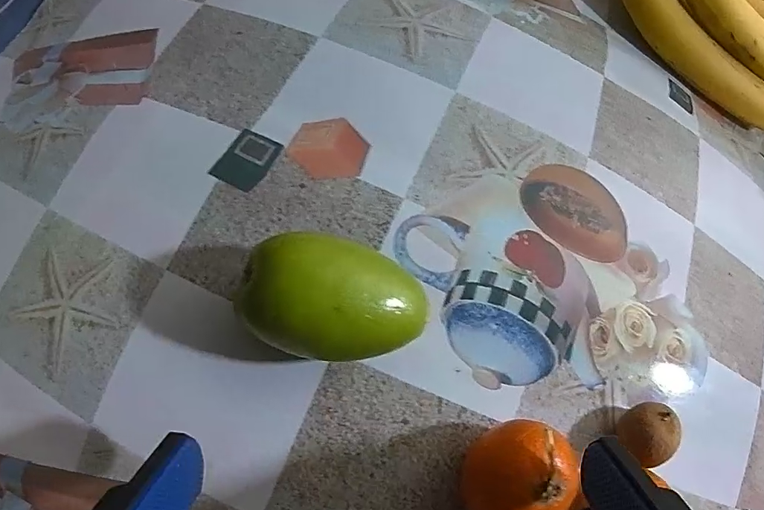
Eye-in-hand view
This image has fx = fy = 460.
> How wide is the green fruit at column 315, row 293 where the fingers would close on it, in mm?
About 35 mm
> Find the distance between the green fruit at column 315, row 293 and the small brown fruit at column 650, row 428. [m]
About 0.122 m
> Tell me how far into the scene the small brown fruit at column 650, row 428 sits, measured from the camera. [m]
About 0.138 m
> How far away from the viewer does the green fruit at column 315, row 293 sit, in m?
About 0.119 m
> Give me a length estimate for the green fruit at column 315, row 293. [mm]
About 53 mm
